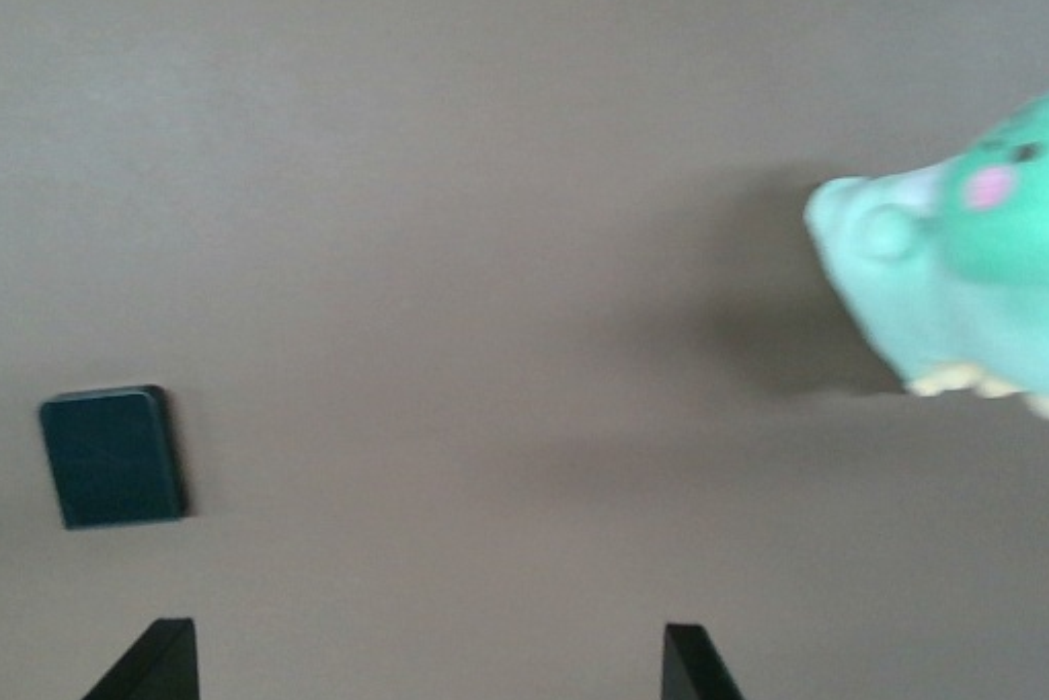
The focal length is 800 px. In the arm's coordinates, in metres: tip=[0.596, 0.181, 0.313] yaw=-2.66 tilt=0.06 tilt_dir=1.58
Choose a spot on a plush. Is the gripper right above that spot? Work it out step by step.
Plush: at (984, 267)
Spot straight below the gripper: (480, 366)
Gap right in the image ≈ 0.202 m
Gap up in the image ≈ 0.066 m
Image right, in the arm's axes = (cos(yaw), sin(yaw)) = (cos(-2.66), sin(-2.66)) = (-0.886, -0.463)
Image up, in the arm's axes = (-sin(yaw), cos(yaw)) = (0.463, -0.886)
Move = gap right × image right + gap up × image up = 0.202 × (-0.886, -0.463) + 0.066 × (0.463, -0.886) = (-0.148, -0.152) m
Goal = tip + move = (0.596, 0.181) + (-0.148, -0.152) = (0.448, 0.029) m
Distance to move = √((-0.148)² + (-0.152)²) = 0.212 m
Lined up (within 0.02 m)? 0.212 ≥ 0.02, so no
